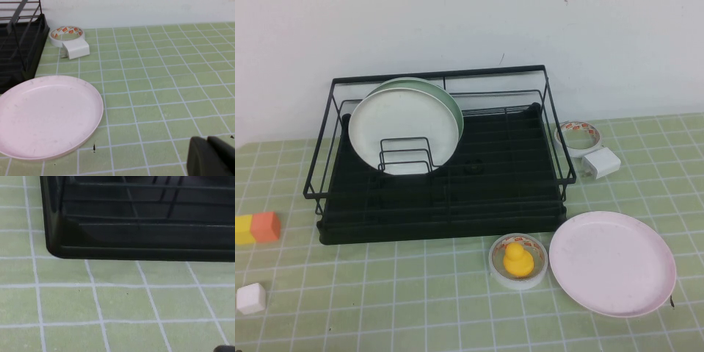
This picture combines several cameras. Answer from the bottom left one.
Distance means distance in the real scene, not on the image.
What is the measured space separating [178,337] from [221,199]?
0.667 feet

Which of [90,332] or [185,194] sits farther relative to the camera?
[185,194]

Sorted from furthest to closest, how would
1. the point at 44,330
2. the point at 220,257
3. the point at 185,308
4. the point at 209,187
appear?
the point at 209,187 > the point at 220,257 > the point at 185,308 > the point at 44,330

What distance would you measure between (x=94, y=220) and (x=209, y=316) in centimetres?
12.9

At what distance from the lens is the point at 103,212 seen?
1.517 feet

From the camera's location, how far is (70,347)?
1.144 ft

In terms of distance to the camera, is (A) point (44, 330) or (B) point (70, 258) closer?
(A) point (44, 330)

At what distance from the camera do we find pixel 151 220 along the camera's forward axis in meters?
0.43

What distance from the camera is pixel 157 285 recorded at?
418 mm

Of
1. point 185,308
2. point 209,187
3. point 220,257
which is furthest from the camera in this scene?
point 209,187

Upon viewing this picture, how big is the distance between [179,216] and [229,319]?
12.8 cm

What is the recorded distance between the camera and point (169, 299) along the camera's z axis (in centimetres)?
40.8

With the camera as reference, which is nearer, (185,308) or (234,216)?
(185,308)

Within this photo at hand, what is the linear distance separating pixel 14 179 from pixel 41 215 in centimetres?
7.7

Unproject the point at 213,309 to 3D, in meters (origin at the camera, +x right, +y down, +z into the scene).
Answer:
(0.080, 0.039, 0.406)

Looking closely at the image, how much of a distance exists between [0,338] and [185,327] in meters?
0.15

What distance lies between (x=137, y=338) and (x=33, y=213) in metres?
0.19

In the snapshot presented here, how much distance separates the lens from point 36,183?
1.719ft

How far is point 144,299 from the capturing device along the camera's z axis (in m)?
0.40

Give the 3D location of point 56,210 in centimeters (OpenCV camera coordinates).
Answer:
(-5.7, -5.0, 43.2)

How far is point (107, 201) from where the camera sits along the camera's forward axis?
0.48 meters

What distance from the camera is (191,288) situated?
422mm

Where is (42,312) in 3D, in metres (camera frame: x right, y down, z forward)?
(-0.060, 0.040, 0.371)
